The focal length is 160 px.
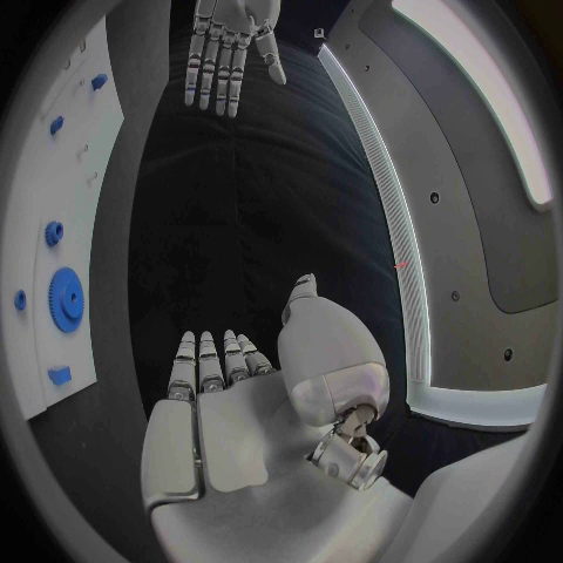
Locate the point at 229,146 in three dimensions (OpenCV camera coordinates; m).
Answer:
(-0.223, -0.501, 0.608)

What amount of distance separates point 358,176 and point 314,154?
1.250 ft

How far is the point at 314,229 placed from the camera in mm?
733

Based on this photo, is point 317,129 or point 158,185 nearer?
point 158,185

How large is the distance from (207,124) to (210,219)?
42.5cm

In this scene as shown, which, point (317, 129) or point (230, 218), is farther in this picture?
point (317, 129)

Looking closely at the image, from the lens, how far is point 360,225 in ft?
2.838

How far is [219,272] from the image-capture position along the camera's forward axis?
1.801 ft

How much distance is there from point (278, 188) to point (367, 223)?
61.8 cm

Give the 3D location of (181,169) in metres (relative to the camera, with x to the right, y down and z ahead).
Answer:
(-0.400, -0.371, 0.519)

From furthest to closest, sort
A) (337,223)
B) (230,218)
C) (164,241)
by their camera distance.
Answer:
1. (337,223)
2. (230,218)
3. (164,241)

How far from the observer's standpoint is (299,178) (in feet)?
2.408

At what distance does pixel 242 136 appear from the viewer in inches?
25.09

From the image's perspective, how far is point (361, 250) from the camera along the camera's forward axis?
0.841 m

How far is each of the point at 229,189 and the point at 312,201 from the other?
16.03 inches

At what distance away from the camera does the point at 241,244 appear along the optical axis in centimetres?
59.7

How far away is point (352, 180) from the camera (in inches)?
35.60

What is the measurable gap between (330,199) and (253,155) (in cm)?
44.2

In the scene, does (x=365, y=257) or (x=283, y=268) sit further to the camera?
(x=365, y=257)

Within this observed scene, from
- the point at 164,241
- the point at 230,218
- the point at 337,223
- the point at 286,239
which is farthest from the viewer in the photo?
the point at 337,223

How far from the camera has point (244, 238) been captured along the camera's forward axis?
1.982ft

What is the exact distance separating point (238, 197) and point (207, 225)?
6.41 inches

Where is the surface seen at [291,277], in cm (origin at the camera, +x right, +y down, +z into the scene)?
(5.9, -1.2, 65.7)
